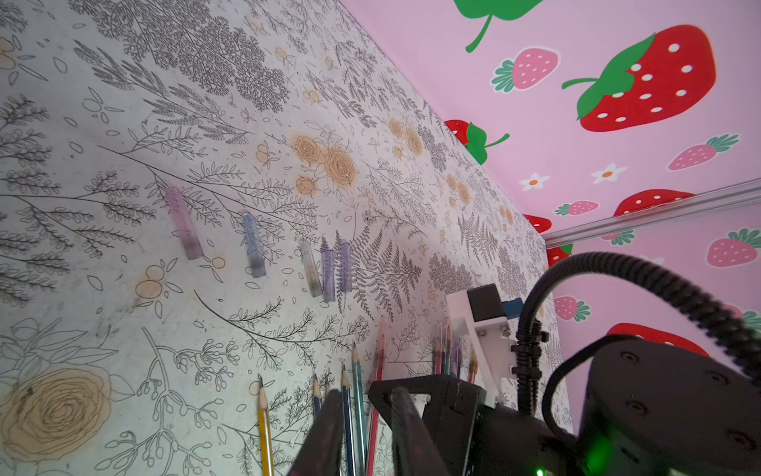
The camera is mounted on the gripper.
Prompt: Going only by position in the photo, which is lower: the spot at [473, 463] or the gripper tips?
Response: In the photo, the spot at [473, 463] appears lower than the gripper tips.

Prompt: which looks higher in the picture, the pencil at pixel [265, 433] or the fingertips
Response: The fingertips are higher in the picture.

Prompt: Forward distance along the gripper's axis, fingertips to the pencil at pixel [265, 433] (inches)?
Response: Approx. 1.9 in.

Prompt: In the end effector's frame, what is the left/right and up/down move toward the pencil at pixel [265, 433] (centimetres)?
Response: Shift 7.4 cm to the left and 10.5 cm down.

